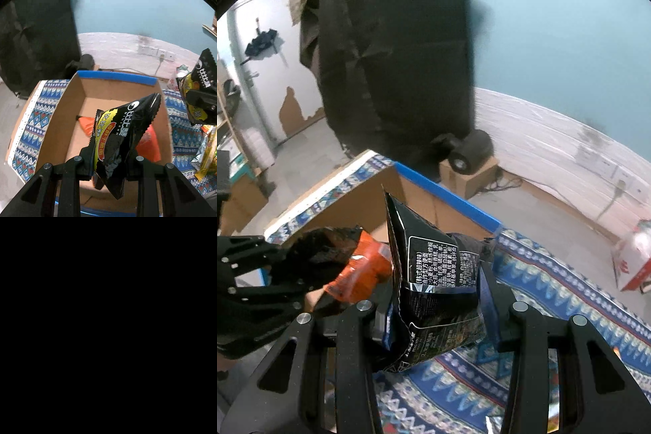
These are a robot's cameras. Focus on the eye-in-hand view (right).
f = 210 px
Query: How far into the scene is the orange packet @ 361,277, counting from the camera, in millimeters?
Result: 252 mm
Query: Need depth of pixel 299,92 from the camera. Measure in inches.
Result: 63.0 in
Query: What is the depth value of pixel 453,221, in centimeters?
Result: 32.8 cm
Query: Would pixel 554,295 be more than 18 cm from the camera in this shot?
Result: Yes
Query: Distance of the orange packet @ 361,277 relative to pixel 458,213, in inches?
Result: 6.4 in
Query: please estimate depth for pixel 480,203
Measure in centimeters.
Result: 89.3 cm
